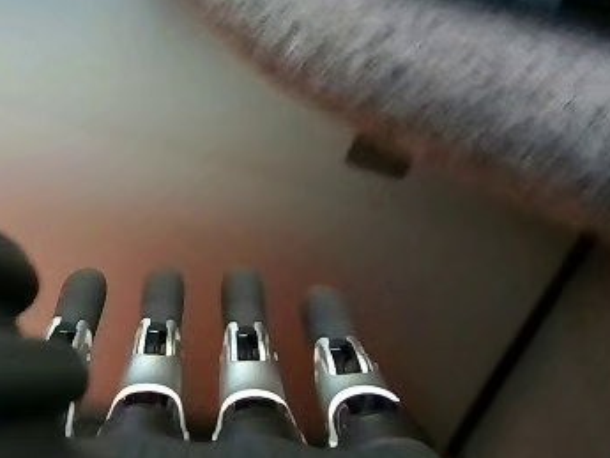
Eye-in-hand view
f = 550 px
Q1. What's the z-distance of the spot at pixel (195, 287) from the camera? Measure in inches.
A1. 29.5 in

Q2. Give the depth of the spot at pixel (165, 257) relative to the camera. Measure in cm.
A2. 71.3 cm

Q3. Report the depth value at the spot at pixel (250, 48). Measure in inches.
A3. 13.2 in

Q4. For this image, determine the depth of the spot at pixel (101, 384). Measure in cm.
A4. 76.2 cm

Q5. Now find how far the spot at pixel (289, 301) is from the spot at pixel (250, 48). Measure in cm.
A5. 52.7 cm

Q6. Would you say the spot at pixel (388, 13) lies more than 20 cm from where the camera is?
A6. yes

